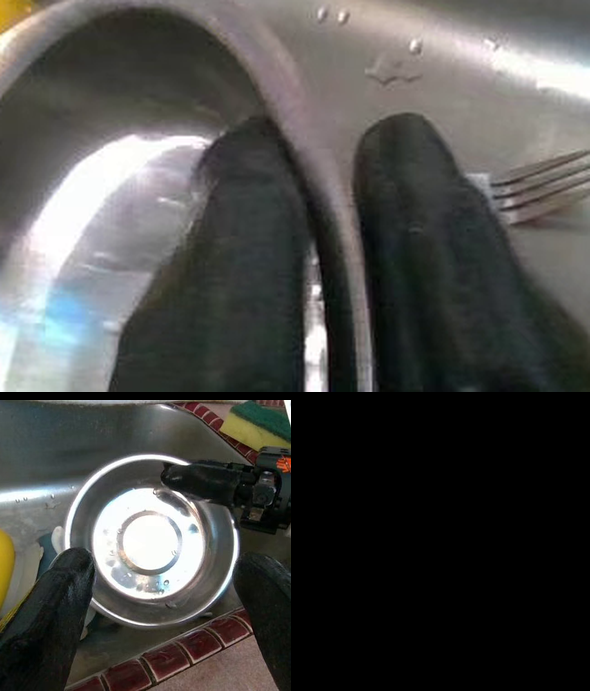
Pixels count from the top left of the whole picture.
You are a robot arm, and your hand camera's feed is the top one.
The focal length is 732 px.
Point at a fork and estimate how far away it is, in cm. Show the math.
Pixel: (542, 184)
Endpoints: (531, 164), (543, 217)
Span in the image = sqrt((543 - 531)**2 + (217 - 164)**2) = 54 px
Actual span ~ 2.1 cm
Distance = focal length * actual span / span in the image = 732 * 2.1 / 54 = 28.5 cm
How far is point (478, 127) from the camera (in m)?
0.285
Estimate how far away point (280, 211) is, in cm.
7.3
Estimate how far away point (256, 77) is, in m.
0.102
